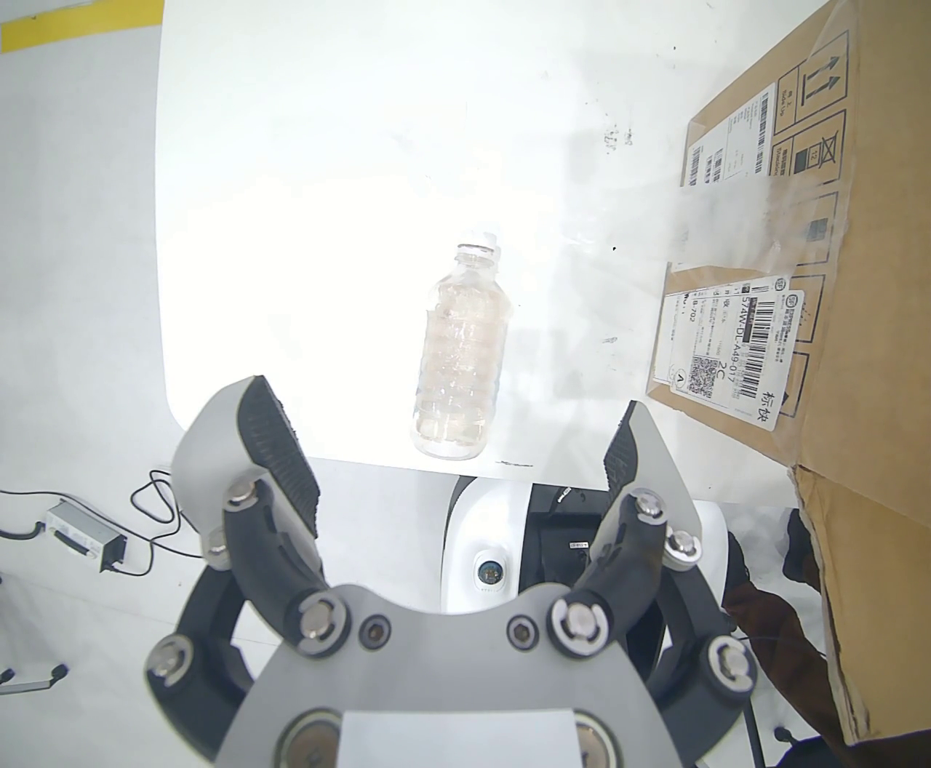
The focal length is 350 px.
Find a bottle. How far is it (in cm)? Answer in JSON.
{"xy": [467, 308], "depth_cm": 26.1}
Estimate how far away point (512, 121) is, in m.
0.279
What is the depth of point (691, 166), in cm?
27.5
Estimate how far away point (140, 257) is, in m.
0.932
